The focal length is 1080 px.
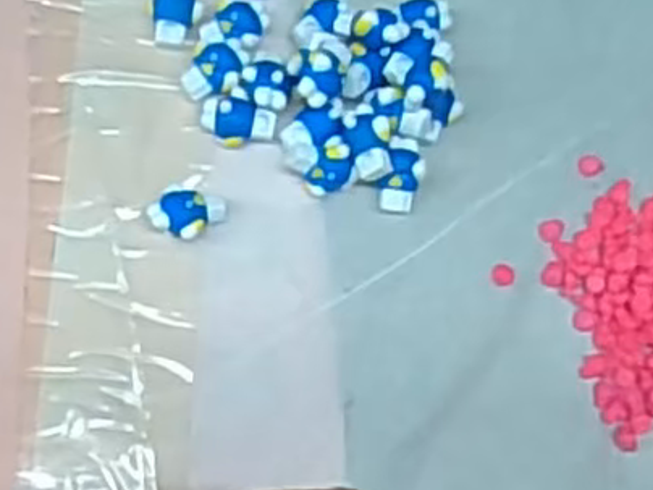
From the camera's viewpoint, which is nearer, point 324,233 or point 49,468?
point 49,468

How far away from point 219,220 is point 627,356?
0.125 metres

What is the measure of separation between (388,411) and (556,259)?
0.227 ft

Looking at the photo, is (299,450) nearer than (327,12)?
Yes

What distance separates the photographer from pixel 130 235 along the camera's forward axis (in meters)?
0.312

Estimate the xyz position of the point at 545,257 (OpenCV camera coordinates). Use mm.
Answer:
(65, 4, 328)

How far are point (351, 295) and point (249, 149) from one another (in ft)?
0.176

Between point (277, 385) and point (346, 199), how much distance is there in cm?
6.0

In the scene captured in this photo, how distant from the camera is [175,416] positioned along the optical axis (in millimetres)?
299

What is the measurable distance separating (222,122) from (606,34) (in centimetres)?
13.2

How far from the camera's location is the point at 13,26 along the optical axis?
32.9 centimetres

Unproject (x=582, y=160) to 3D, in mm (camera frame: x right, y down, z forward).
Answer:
(79, -26, 339)

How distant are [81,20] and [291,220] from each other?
0.093 metres

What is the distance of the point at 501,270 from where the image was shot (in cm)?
32.3

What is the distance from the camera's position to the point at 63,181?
0.316 metres

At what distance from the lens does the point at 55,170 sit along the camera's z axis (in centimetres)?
31.7

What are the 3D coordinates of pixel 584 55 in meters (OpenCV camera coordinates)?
(0.083, -0.061, 0.354)

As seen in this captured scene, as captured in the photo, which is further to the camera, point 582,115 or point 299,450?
point 582,115

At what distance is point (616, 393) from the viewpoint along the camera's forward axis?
0.318m

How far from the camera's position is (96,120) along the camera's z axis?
0.325 meters

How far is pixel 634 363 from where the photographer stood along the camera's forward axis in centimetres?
31.9
